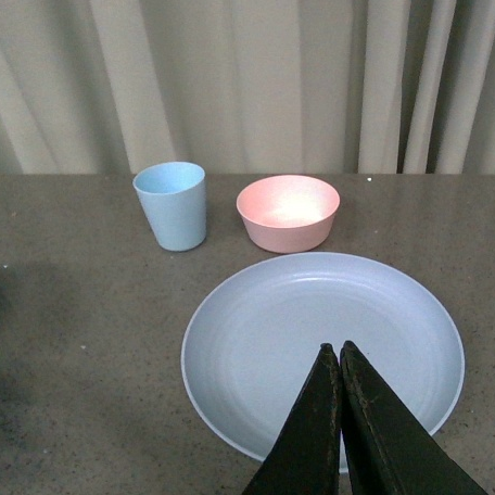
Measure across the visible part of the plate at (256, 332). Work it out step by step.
True size ~ 21.8 cm
Opposite edges: (182, 371), (456, 329)
Size in the image = sqrt((456 - 182)**2 + (371 - 329)**2) = 277 px
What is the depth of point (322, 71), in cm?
56.8
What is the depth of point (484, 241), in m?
0.51
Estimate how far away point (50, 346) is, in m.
0.38
